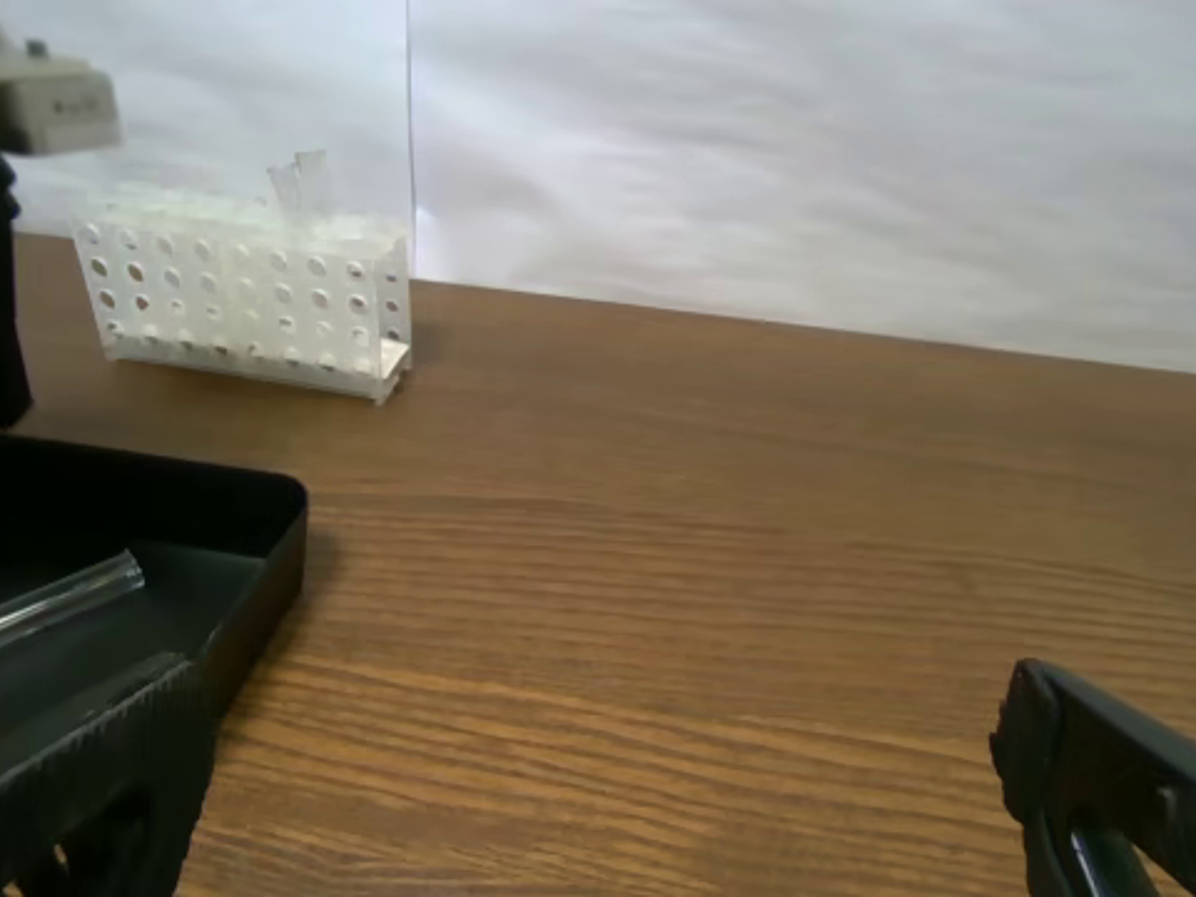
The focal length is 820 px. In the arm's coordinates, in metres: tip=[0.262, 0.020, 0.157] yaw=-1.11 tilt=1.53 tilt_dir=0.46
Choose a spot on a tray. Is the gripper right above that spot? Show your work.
Tray: at (245, 534)
Going straight down, the gripper lands: below the picture
Offset right in the picture ≈ -0.148 m
Offset up in the picture ≈ 0.214 m
Picture right, in the arm's axes = (cos(yaw), sin(yaw)) = (cos(-1.11), sin(-1.11)) = (0.445, -0.896)
Picture up, in the arm's axes = (-sin(yaw), cos(yaw)) = (0.896, 0.445)
Move = offset right × picture right + offset up × picture up = -0.148 × (0.445, -0.896) + 0.214 × (0.896, 0.445) = (0.126, 0.228) m
Goal = tip + move = (0.262, 0.020) + (0.126, 0.228) = (0.388, 0.248) m
Distance to move = √(0.126² + 0.228²) = 0.260 m
Lined up (within 0.02 m)? 0.260 ≥ 0.02, so no
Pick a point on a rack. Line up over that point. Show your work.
Rack: at (245, 300)
Going straight down, the gripper lands: below the picture
Offset right in the picture ≈ -0.205 m
Offset up in the picture ≈ 0.376 m
Picture right, in the arm's axes = (cos(yaw), sin(yaw)) = (cos(-1.11), sin(-1.11)) = (0.445, -0.896)
Picture up, in the arm's axes = (-sin(yaw), cos(yaw)) = (0.896, 0.445)
Move = offset right × picture right + offset up × picture up = -0.205 × (0.445, -0.896) + 0.376 × (0.896, 0.445) = (0.246, 0.351) m
Goal = tip + move = (0.262, 0.020) + (0.246, 0.351) = (0.508, 0.371) m
Distance to move = √(0.246² + 0.351²) = 0.429 m
Lined up before moving (within 0.02 m)? 0.429 ≥ 0.02, so no
